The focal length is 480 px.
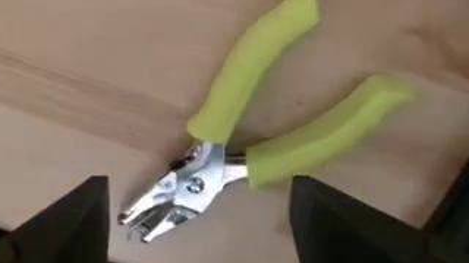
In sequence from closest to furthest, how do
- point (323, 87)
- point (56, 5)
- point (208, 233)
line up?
point (56, 5), point (323, 87), point (208, 233)

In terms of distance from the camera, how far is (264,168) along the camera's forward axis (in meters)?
0.200

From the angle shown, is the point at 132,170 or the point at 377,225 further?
the point at 132,170

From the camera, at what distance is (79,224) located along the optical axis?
0.077 m

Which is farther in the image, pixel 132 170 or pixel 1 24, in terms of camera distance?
pixel 132 170

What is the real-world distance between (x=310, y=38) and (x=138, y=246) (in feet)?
0.415

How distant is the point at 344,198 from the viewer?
9.7 centimetres

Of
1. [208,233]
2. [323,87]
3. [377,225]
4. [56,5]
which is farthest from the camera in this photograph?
[208,233]

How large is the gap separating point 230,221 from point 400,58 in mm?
102

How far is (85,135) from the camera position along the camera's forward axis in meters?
0.205

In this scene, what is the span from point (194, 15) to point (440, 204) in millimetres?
139

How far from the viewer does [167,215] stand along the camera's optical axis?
0.214 metres

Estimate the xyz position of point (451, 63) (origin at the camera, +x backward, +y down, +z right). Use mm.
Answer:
(-203, -27, 85)

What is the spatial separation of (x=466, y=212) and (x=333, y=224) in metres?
0.156

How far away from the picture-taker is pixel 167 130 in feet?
0.678

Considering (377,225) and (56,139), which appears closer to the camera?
(377,225)

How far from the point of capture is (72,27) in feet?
0.604

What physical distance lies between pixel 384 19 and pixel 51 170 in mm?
155

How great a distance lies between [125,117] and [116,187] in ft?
0.119

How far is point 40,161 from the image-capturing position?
20.9 centimetres

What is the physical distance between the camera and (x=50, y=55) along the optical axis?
18.8 centimetres

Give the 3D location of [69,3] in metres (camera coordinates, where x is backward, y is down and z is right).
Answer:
(-0.180, -0.051, -0.065)

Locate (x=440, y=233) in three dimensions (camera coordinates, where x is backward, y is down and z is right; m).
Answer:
(-0.225, 0.044, 0.089)
